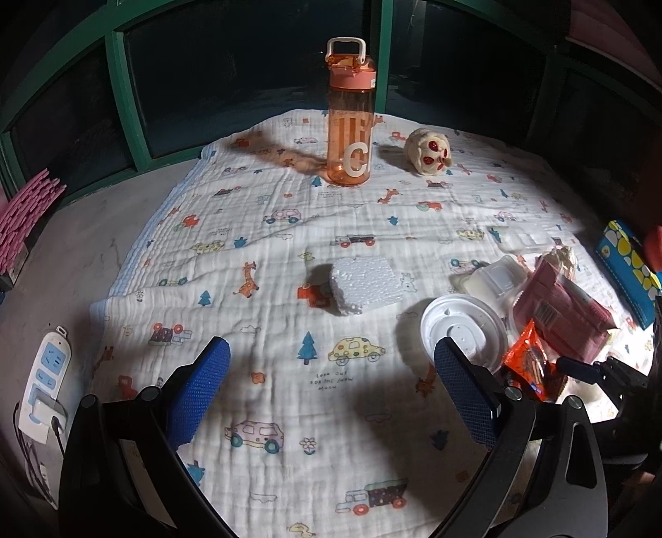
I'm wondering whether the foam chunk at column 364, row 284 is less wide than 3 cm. nope
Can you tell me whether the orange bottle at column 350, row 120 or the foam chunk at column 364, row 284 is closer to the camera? the foam chunk
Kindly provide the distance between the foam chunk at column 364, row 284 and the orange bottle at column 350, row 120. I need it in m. roughly 0.240 m
